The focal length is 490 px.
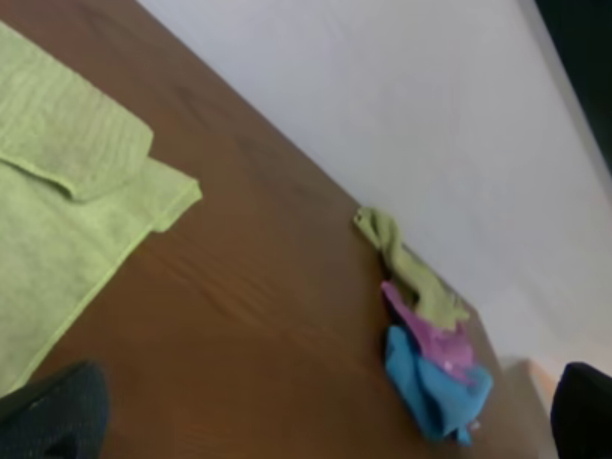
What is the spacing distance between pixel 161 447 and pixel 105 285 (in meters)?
0.102

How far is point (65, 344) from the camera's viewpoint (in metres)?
0.268

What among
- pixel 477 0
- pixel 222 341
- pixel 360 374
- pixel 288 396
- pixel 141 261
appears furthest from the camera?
pixel 477 0

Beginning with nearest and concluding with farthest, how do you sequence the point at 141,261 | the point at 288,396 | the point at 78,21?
the point at 141,261 → the point at 288,396 → the point at 78,21

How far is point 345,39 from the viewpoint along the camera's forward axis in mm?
628

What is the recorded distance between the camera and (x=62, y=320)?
273 mm

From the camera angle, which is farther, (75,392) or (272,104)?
(272,104)

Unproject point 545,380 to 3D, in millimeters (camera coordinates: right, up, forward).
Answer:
(680, -428, 1361)

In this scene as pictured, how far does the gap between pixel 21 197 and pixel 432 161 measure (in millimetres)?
632

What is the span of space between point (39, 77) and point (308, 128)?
0.447 m

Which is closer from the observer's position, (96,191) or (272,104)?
(96,191)

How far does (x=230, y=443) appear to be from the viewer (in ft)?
1.072

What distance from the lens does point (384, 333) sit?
62.8 centimetres

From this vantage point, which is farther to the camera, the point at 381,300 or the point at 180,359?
the point at 381,300

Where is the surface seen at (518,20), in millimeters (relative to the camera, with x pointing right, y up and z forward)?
(288, 283, 635)

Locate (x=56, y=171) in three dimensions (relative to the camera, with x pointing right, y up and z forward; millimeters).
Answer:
(-155, 36, 307)

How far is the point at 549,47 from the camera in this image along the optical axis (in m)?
0.668

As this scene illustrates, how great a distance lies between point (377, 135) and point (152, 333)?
0.517 meters

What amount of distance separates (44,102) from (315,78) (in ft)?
1.367

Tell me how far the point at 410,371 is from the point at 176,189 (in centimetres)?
36.5

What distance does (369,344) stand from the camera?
0.575 m

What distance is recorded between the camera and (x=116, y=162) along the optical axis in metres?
0.346

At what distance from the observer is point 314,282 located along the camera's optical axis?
21.21 inches
